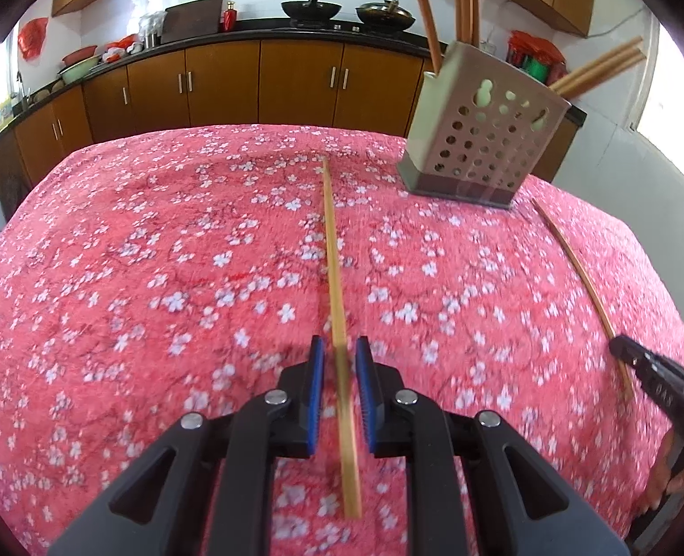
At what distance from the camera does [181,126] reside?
3.685 ft

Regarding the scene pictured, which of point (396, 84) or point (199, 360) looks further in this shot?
point (396, 84)

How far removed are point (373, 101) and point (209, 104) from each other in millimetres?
824

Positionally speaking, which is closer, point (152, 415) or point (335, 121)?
point (152, 415)

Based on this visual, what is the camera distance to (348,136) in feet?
0.96

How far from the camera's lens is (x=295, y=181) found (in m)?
0.22

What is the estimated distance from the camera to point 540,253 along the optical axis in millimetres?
216

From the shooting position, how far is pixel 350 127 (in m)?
1.25

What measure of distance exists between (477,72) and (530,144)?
0.10 metres

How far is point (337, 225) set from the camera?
0.19m

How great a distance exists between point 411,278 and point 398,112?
1.34 meters

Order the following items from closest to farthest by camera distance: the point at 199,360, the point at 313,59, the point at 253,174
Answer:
the point at 199,360 → the point at 253,174 → the point at 313,59

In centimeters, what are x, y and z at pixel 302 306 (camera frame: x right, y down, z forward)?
(-2.1, 1.5, 14.3)

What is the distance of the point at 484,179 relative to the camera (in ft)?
0.74

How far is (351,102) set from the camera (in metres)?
1.14

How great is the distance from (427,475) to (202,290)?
13.8cm

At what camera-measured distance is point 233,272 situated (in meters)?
0.15

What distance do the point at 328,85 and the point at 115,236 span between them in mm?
1271

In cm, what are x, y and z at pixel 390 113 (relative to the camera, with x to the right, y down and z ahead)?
(24.8, -82.7, 119.0)

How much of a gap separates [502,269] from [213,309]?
201mm

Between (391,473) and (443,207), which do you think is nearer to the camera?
(391,473)

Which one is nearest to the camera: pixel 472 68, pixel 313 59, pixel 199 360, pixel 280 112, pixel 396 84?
pixel 199 360

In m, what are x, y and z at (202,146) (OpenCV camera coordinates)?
(-0.151, -0.144, 0.244)
